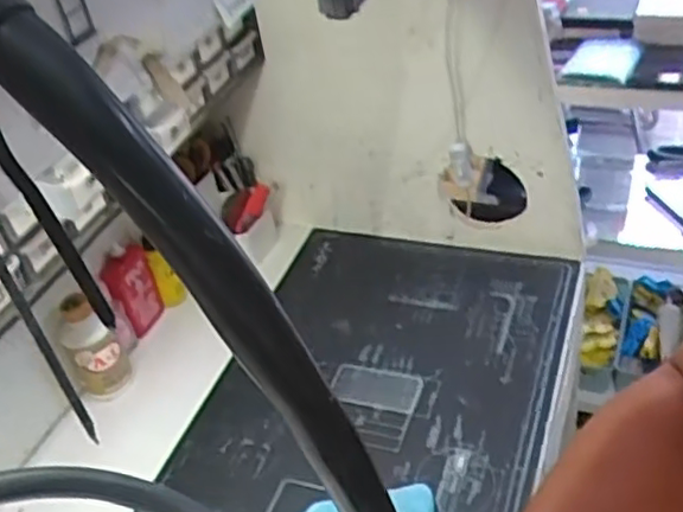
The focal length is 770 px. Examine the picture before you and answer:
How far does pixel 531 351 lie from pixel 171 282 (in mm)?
405

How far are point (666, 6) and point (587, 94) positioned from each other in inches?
9.60

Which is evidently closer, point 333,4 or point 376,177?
point 333,4

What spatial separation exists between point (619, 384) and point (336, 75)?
2.544 feet

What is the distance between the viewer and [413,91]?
852mm

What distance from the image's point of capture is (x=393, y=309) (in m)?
0.855

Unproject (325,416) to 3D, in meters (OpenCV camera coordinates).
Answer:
(-0.005, 0.047, 0.226)

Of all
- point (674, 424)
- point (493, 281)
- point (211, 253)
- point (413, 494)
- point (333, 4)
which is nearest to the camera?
point (211, 253)

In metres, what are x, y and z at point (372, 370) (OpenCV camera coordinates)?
(0.032, 0.118, 0.790)

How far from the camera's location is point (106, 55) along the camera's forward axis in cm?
35.7

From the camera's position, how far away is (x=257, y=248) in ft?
3.076

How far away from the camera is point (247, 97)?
2.823 ft

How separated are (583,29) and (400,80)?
0.438 m

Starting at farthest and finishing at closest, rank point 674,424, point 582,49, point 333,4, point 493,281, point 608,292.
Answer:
point 608,292 > point 582,49 > point 493,281 > point 333,4 > point 674,424

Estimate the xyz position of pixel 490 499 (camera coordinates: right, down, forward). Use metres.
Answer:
(0.128, 0.210, 0.662)

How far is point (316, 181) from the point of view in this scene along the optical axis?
91.7cm

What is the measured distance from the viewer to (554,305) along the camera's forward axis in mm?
817

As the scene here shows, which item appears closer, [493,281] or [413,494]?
[413,494]

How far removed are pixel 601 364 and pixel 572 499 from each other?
103.3 cm

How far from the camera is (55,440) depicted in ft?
2.529

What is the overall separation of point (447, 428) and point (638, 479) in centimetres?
41.6

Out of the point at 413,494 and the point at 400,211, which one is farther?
the point at 400,211

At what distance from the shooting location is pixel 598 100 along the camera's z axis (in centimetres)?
102.7
